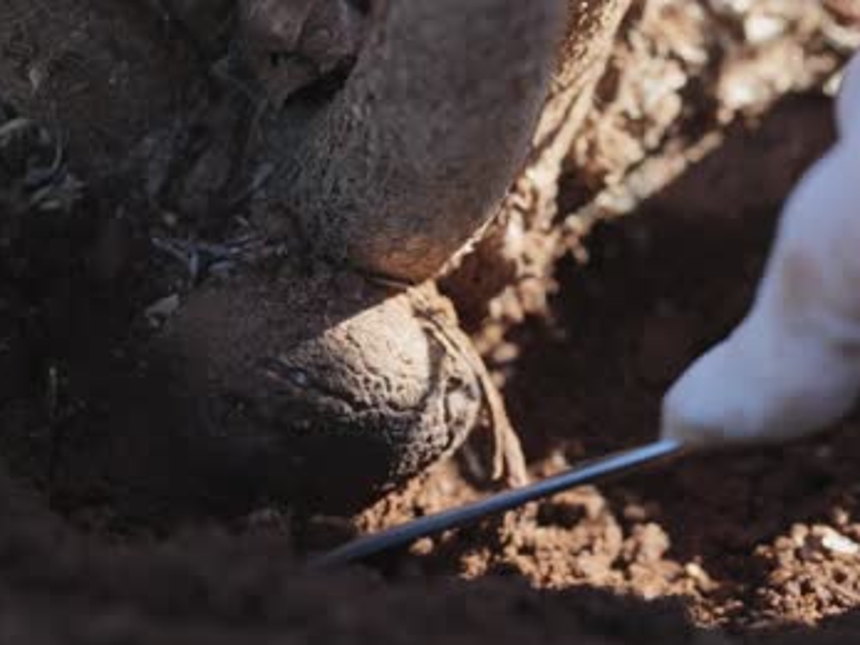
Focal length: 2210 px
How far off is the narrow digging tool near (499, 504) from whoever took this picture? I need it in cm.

roughly 35.0 cm

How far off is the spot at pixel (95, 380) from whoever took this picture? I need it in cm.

roughly 35.6 cm

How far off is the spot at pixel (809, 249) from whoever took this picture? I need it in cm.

roughly 30.2 cm

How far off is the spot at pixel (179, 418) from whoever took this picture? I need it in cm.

roughly 34.9 cm

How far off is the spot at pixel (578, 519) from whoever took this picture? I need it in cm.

roughly 39.2 cm

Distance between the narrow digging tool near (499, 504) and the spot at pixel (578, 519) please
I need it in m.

roughly 0.045 m

